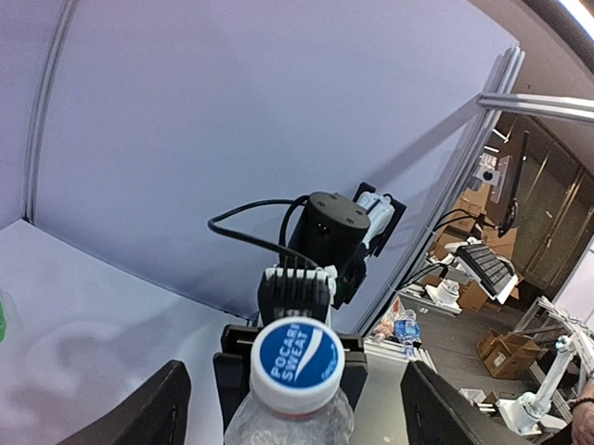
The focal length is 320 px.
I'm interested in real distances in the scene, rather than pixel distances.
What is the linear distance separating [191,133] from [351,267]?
1.616 feet

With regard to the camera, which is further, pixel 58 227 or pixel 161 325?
pixel 58 227

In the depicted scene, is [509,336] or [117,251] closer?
[117,251]

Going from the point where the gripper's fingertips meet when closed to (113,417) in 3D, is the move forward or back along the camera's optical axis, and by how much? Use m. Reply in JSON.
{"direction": "back", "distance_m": 0.036}

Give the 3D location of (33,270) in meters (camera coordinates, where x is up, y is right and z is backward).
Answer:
(-0.118, -0.592, -0.542)

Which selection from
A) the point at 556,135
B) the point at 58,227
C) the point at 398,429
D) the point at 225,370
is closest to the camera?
the point at 225,370

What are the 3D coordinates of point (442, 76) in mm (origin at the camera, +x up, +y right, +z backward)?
(321, 333, -612)

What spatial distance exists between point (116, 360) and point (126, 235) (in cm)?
34.2

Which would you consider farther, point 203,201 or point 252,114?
point 203,201

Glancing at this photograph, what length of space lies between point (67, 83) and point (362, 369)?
83.9 centimetres

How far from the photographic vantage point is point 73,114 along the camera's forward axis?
2.018ft

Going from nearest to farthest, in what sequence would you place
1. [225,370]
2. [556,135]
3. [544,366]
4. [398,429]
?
[225,370] < [398,429] < [544,366] < [556,135]

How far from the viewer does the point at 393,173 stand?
0.693 metres

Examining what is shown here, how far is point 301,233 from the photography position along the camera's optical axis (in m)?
0.249

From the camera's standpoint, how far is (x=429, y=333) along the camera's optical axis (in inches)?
105.64

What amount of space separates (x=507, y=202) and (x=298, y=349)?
62.7 centimetres

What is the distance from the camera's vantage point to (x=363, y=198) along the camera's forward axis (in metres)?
0.487

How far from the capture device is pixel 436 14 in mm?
556

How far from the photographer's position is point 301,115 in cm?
64.4

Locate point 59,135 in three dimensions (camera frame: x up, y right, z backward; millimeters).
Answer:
(210, -595, -630)

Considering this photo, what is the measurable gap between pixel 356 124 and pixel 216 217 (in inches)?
14.82

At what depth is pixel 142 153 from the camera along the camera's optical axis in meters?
0.658

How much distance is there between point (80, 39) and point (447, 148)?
3.021 ft

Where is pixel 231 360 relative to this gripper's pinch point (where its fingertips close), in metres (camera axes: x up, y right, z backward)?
(-0.037, -0.040, -0.091)

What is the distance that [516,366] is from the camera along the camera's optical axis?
2299 mm

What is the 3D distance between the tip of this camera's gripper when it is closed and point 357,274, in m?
0.245

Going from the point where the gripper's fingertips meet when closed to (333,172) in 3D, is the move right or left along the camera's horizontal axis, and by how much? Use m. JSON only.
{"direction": "right", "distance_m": 0.085}
